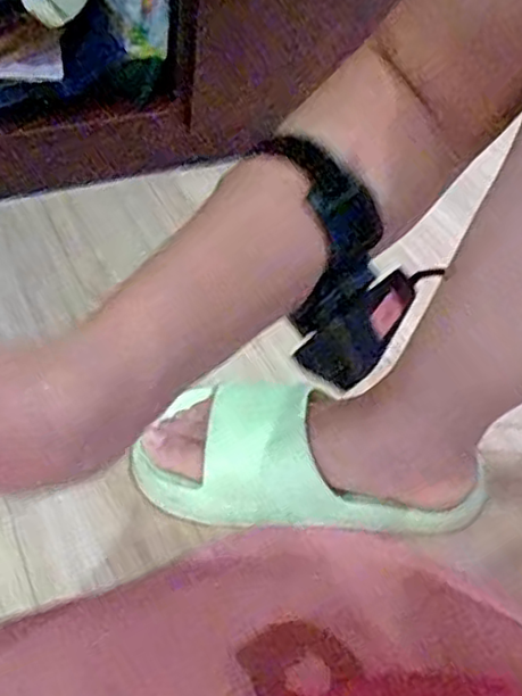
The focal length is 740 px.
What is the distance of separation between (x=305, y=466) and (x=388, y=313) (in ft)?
0.697

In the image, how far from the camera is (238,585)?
292 millimetres

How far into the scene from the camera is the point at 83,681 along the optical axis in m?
0.238

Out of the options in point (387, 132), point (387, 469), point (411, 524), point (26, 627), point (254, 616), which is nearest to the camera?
point (26, 627)

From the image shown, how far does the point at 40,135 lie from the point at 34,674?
69.1cm

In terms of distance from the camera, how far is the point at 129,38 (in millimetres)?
773

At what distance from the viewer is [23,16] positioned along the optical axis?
29.63 inches

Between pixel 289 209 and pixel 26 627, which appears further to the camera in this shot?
pixel 289 209

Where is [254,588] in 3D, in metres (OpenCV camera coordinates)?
(-0.003, 0.096, 0.293)

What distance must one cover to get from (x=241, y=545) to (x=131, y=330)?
4.72 inches

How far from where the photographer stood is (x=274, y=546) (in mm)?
318

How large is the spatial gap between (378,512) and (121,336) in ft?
1.155

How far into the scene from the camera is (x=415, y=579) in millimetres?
320

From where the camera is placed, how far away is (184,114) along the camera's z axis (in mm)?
843

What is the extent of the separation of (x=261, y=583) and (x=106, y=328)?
12.6 cm

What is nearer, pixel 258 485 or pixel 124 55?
pixel 258 485

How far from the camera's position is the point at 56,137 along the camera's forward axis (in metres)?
0.814

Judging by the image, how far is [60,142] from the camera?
82.5 cm

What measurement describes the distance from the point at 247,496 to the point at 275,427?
0.054 m

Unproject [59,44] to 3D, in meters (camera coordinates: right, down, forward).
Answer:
(-0.207, -0.309, 0.746)

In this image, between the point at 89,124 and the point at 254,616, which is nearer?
the point at 254,616

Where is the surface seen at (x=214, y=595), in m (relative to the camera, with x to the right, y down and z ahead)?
(-0.019, 0.096, 0.284)

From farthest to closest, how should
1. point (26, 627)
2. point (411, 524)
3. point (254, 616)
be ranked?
1. point (411, 524)
2. point (254, 616)
3. point (26, 627)
